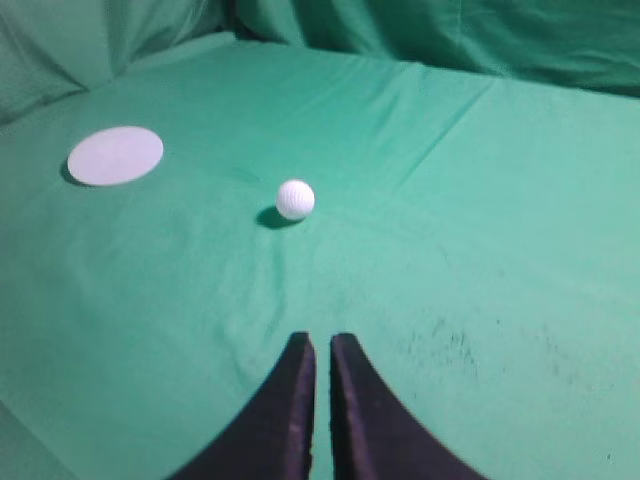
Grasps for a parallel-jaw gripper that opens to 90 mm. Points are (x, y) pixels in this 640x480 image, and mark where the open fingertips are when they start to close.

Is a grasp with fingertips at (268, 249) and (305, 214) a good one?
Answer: No

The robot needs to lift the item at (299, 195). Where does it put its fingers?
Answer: [[277, 226], [316, 195]]

